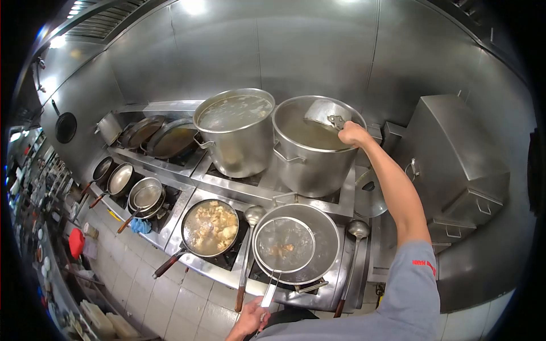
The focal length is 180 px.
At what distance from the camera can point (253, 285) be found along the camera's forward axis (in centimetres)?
63.7

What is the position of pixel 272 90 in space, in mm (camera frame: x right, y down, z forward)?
(-14, -433, 862)

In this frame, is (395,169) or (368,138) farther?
(368,138)

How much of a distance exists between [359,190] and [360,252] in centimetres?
32.9

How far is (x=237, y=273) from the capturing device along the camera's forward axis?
25.94 inches

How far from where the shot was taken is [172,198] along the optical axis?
92.5 cm

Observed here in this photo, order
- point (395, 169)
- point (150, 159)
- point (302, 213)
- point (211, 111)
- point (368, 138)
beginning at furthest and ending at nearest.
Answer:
point (150, 159) > point (211, 111) > point (302, 213) > point (368, 138) > point (395, 169)

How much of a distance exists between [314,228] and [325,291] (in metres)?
0.299

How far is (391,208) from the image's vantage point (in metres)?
0.317

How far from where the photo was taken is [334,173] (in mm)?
695

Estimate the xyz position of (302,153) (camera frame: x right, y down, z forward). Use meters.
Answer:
(0.090, -0.060, 0.578)

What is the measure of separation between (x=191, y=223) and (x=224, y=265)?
24.5 centimetres

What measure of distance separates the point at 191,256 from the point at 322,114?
0.860 m

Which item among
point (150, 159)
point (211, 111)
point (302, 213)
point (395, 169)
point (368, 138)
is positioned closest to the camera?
point (395, 169)

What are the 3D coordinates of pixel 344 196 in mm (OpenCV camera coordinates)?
(327, 118, 772)

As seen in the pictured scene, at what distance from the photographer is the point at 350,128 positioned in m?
0.425

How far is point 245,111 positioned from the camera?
72.2 cm

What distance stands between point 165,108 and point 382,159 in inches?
54.46

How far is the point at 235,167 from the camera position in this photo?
0.827 metres

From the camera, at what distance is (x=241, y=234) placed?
780 millimetres

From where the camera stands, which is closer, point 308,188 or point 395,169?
point 395,169

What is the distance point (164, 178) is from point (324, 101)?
3.393ft
